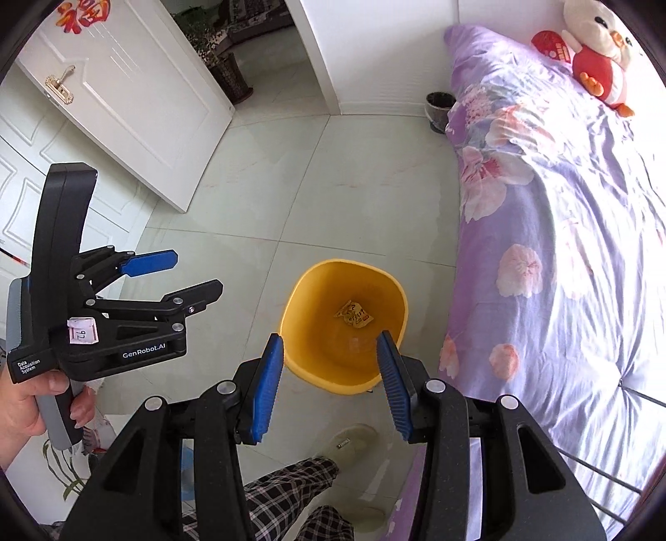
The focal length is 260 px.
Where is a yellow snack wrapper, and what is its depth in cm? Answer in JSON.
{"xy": [354, 313], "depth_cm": 62.9}
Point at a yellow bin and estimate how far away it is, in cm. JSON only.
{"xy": [304, 375], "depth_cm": 40.8}
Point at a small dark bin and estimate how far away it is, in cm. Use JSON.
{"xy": [438, 109], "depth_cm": 83.4}
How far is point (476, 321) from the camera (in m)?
0.305
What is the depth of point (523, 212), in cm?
29.4
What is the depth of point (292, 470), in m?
0.511
